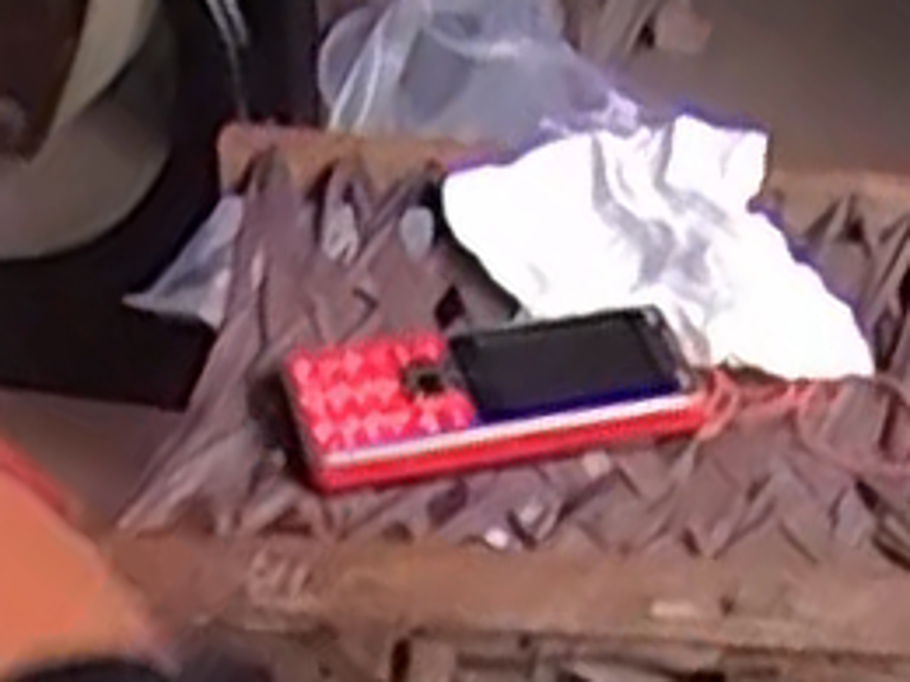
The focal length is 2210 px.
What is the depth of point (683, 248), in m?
0.72
